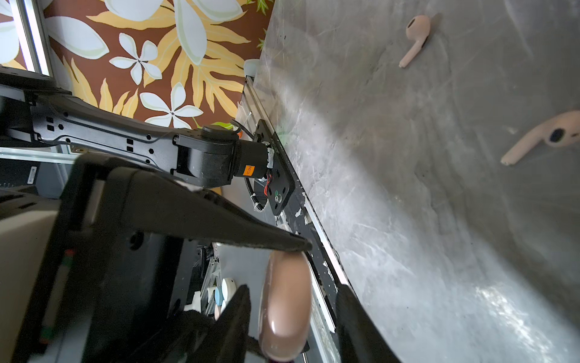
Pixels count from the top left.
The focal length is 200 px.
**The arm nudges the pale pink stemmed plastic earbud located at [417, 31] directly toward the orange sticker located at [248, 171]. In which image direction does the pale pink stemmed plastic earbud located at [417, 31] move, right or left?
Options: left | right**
left

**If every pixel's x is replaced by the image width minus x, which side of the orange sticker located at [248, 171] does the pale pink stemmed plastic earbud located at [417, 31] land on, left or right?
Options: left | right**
left

